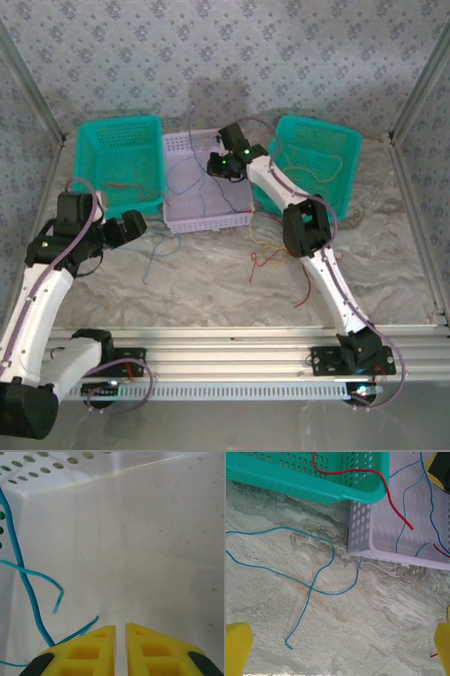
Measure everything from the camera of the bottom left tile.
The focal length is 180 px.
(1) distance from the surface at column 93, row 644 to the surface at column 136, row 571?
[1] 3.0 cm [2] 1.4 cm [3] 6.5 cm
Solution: 3
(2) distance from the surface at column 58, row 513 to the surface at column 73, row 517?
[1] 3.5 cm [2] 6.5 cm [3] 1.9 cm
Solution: 3
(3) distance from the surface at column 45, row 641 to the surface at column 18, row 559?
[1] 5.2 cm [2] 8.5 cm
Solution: 2
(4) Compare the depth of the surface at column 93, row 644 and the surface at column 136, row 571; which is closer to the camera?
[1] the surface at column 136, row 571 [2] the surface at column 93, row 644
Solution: 2
